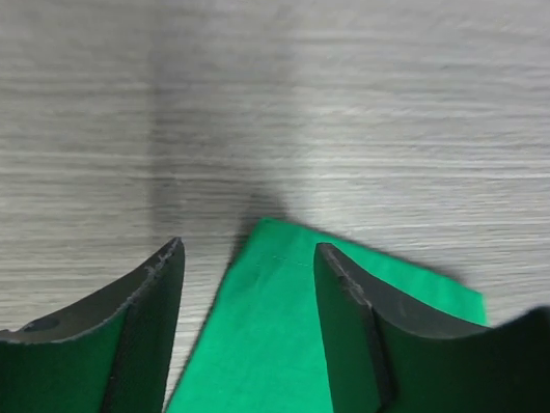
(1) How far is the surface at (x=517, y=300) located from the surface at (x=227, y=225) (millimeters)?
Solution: around 162mm
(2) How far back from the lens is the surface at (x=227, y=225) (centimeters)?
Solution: around 16cm
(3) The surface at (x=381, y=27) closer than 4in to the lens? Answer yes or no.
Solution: no
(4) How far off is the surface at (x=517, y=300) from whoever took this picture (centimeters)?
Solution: around 22cm
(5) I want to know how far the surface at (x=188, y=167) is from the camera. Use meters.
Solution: around 0.15m
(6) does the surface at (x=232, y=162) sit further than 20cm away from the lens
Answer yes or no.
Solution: no
